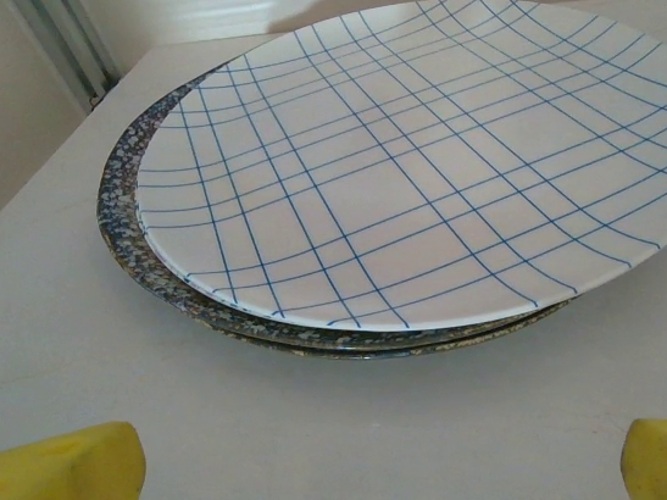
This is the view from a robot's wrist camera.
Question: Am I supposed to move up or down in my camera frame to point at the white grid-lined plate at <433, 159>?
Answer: Up

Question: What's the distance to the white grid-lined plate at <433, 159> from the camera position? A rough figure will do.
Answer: 8 inches

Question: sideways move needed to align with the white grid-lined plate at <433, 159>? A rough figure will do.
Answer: 1 inch to the right

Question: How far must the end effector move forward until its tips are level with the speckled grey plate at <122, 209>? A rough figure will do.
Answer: 5 inches

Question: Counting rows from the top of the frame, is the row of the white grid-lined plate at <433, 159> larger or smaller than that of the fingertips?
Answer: Smaller

